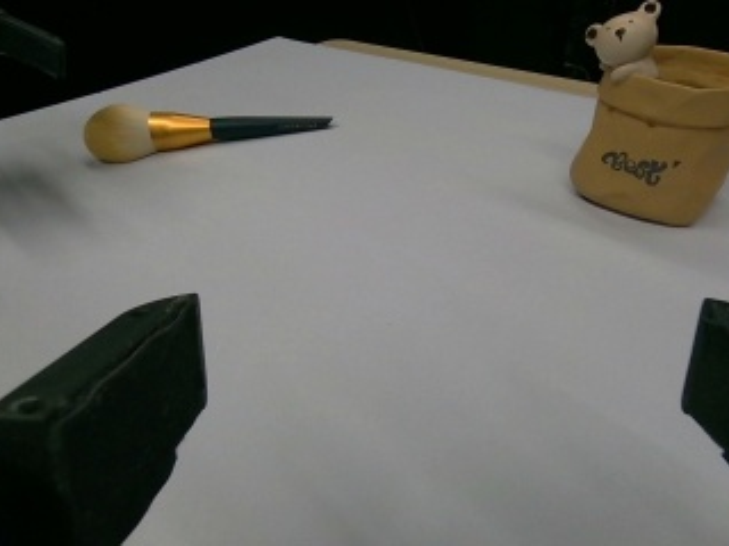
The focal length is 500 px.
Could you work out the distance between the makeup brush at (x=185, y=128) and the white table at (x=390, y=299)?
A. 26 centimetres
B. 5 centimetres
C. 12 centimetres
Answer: A
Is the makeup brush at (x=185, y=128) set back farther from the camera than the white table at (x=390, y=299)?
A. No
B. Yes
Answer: B
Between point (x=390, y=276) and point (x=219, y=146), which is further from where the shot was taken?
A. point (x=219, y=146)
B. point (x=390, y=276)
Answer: A
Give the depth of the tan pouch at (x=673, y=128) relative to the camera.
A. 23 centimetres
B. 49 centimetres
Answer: A
